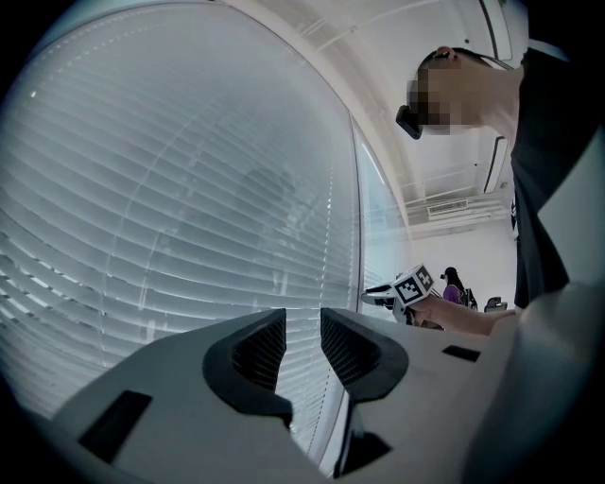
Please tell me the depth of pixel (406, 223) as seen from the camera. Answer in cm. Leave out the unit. 221.5
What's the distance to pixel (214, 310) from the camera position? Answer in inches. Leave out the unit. 6.2
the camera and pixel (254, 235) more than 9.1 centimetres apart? Yes
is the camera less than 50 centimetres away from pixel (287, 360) Yes
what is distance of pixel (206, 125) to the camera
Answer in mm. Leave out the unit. 168
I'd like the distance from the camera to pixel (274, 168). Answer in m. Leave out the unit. 0.262
